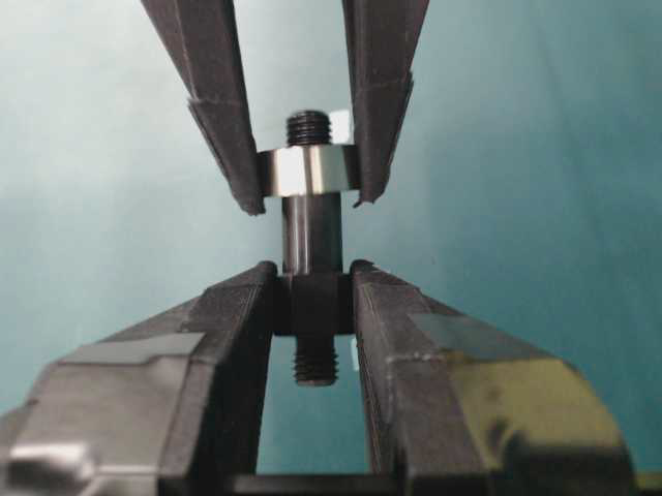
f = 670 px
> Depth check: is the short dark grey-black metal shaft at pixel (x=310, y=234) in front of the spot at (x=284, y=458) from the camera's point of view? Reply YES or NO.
YES
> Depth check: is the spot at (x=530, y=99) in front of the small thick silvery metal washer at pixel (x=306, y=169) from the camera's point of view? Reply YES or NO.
NO
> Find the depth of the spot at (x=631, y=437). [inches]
8.5 in
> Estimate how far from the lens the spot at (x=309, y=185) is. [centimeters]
15.7 cm
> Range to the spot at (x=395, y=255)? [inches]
10.1 in
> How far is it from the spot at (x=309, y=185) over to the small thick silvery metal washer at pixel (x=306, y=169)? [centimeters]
0.4 cm
